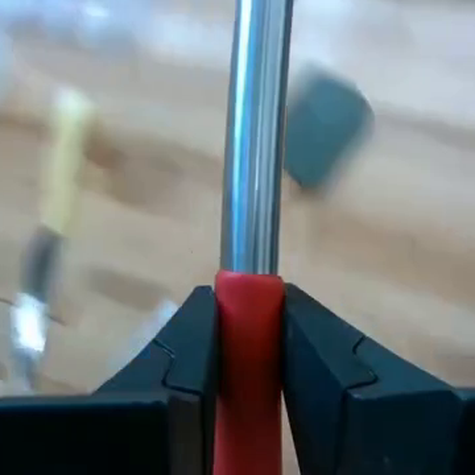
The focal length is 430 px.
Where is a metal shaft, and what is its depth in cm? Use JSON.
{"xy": [261, 21], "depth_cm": 9.4}
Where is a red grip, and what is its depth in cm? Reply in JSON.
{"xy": [250, 294], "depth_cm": 9.4}
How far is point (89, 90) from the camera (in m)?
0.34
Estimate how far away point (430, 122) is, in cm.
30.7
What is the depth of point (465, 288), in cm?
26.4
